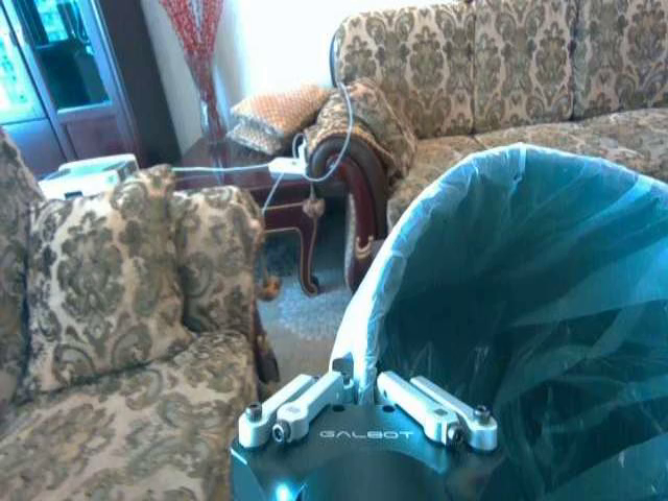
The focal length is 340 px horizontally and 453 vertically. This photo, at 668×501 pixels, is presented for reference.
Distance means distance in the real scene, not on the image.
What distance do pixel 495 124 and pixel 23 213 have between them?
2.025 meters

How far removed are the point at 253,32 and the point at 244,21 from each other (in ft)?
0.217

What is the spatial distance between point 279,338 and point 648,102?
2.117 meters

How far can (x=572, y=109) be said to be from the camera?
1.816 m

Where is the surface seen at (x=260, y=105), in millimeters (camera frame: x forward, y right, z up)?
(1786, -418, 582)

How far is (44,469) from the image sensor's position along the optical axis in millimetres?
696

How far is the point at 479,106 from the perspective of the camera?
1836 mm

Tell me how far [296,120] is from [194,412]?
1.243 m

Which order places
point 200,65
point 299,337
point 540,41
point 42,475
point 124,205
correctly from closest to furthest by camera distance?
point 42,475 < point 124,205 < point 299,337 < point 540,41 < point 200,65

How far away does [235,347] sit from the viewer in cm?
91.0

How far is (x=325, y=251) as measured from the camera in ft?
6.541

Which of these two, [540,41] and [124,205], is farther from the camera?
[540,41]

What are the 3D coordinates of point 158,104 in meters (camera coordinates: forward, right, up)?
(2.116, -1.144, 0.698)

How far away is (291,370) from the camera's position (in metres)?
1.439

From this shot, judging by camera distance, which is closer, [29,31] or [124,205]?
[124,205]

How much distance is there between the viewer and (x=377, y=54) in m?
1.798

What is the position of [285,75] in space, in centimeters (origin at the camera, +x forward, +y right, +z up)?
(215.0, -34.4, 84.6)

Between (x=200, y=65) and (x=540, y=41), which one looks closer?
(x=540, y=41)

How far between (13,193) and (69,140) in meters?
1.182

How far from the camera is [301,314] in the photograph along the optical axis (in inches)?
66.02

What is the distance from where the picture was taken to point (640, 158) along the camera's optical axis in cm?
139.5

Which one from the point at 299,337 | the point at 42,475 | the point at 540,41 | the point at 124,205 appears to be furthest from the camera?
the point at 540,41

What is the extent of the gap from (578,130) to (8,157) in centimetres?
229.0
